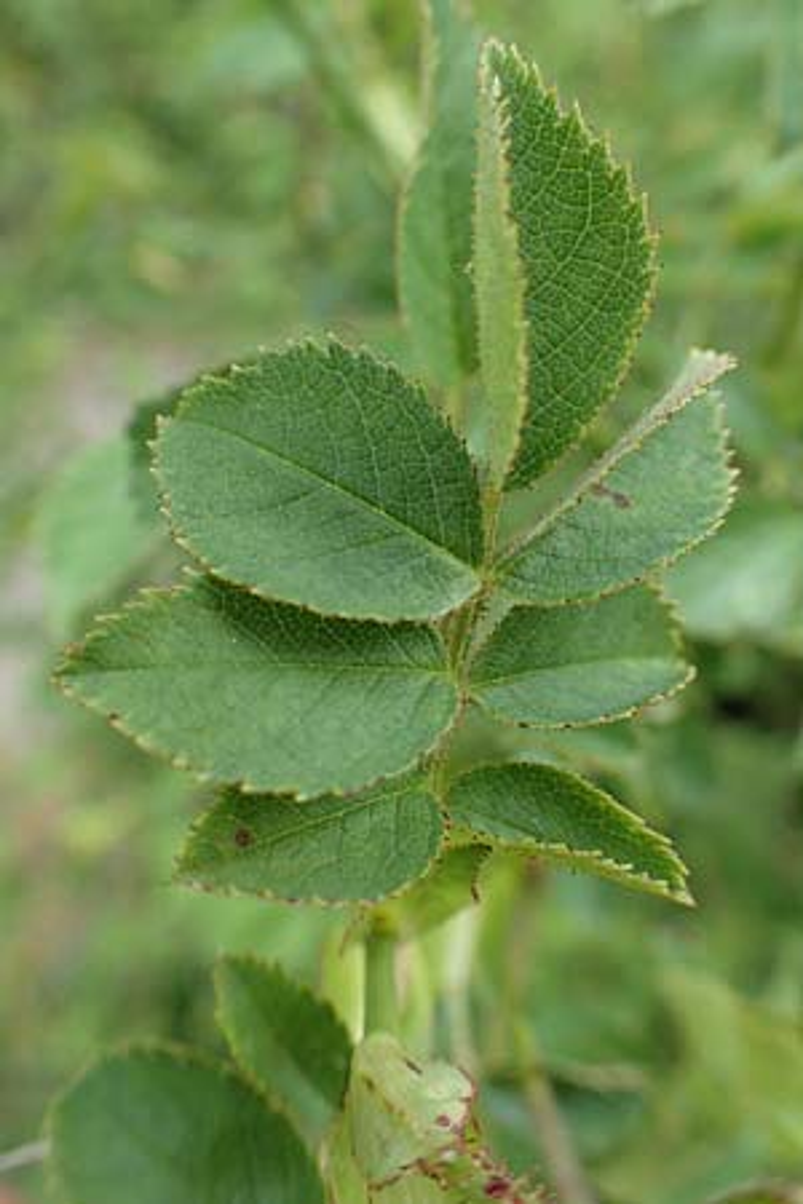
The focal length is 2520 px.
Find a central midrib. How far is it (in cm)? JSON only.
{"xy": [341, 490], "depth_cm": 15.7}
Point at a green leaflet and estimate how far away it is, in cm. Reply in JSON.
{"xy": [496, 292], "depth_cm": 14.7}
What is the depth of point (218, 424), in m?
0.153
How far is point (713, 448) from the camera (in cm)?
16.3
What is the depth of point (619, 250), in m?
0.154
